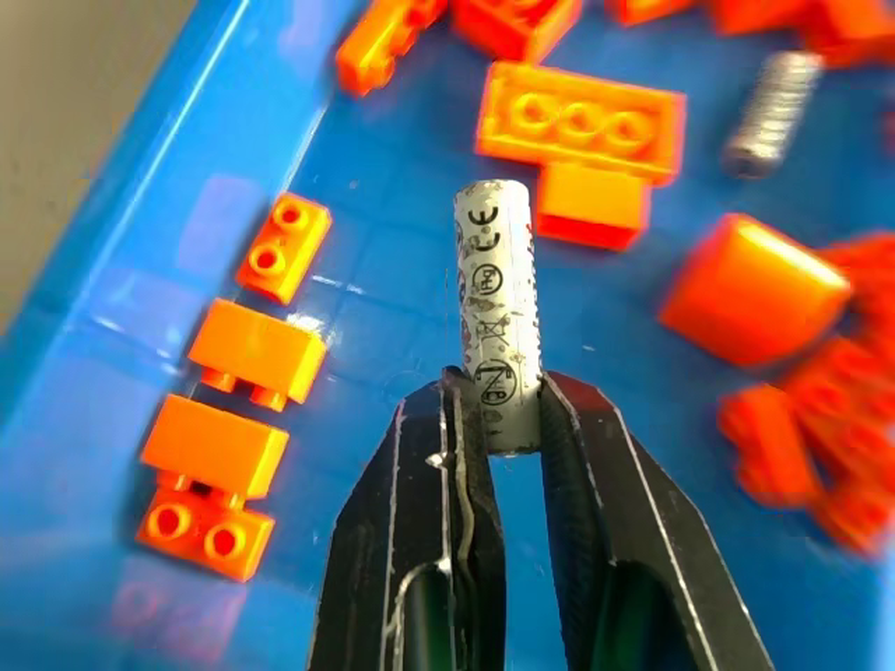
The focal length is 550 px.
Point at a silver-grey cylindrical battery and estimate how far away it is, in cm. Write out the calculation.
Position in the image: (492, 213)
Opposite edges: (491, 180), (507, 452)
Size in pixels = sqrt((507 - 491)^2 + (452 - 180)^2) = 272 px
True size: about 4.7 cm
Distance = focal length * true size / size in pixels = 550 * 4.7 / 272 = 9.5 cm
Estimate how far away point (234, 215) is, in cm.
15.6
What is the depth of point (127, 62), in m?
0.167
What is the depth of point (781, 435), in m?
0.145
